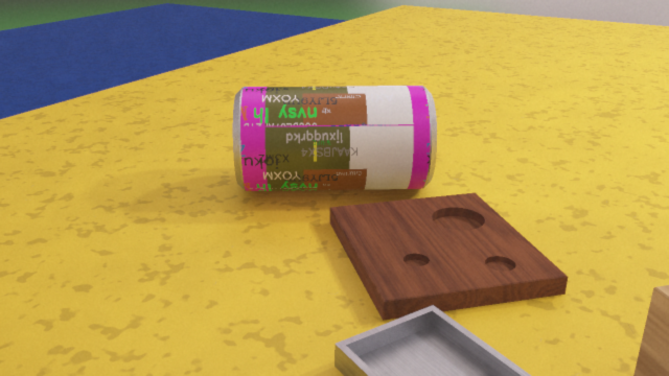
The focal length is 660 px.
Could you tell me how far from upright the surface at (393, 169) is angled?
17°.
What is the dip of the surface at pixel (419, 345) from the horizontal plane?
0°.
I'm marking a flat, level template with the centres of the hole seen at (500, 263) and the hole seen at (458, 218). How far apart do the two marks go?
5.1 cm.
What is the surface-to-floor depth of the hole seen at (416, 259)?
0.4 cm.
